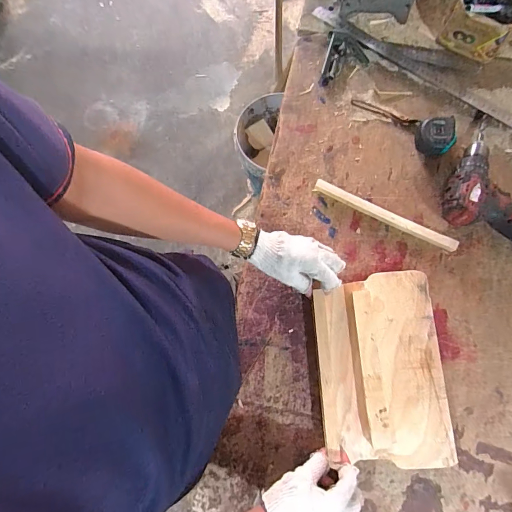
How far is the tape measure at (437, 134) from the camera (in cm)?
61.6
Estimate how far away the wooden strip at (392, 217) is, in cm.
60.1
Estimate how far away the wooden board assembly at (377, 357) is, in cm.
54.1
